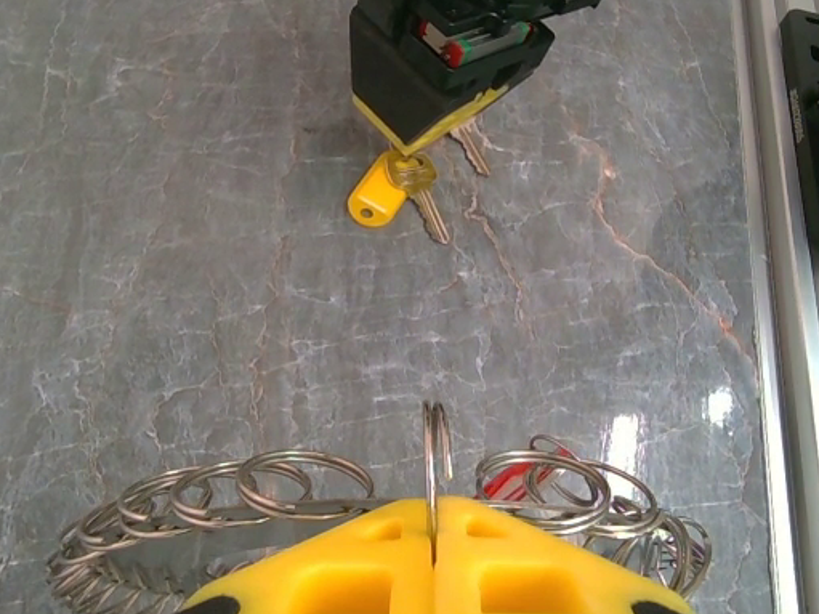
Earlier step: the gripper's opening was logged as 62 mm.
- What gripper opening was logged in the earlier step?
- The logged gripper opening was 62 mm.
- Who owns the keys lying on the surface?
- Can't tell from the photo.
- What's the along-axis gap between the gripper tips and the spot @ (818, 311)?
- 20.4 cm.
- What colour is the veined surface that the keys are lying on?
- The surface is grey.
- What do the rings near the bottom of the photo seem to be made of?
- They seem to be made of metal.
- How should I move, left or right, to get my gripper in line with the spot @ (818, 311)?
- Right.
